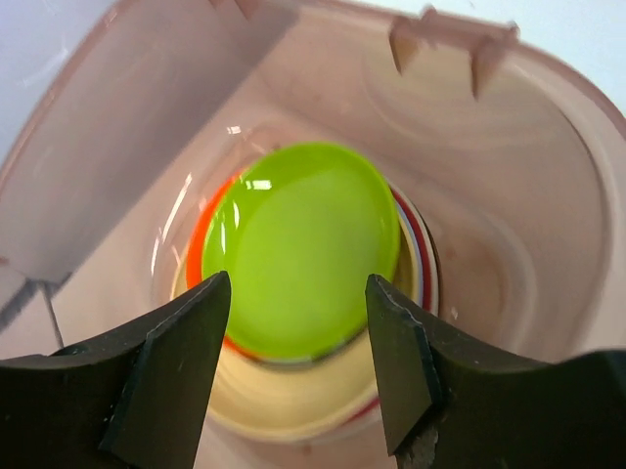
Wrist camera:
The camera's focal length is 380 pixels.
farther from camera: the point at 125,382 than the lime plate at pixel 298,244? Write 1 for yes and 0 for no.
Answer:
0
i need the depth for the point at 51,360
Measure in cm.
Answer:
about 6.4cm
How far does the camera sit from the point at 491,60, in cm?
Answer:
about 15.5cm
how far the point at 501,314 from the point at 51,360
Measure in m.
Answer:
about 0.266m
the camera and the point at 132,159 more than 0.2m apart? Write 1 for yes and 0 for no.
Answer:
1
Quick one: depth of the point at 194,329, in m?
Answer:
about 0.106m
